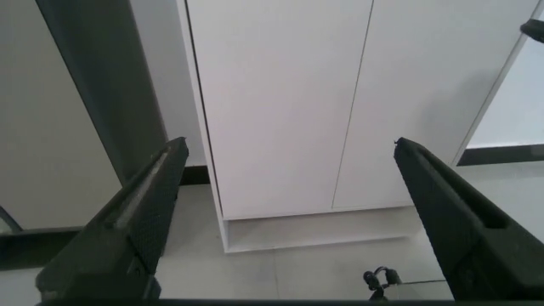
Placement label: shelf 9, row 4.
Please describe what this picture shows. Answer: Two dark gripper fingers are held apart in front of a white cabinet standing on a pale floor, with a small dark object and a thin cord lying on the floor nearby.
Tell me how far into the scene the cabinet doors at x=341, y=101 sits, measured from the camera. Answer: 0.501m.
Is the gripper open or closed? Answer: The gripper is open.
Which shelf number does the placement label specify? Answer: Shelf 9
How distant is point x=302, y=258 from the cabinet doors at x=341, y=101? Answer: Looks like 0.478m.
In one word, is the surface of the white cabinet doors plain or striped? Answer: Plain
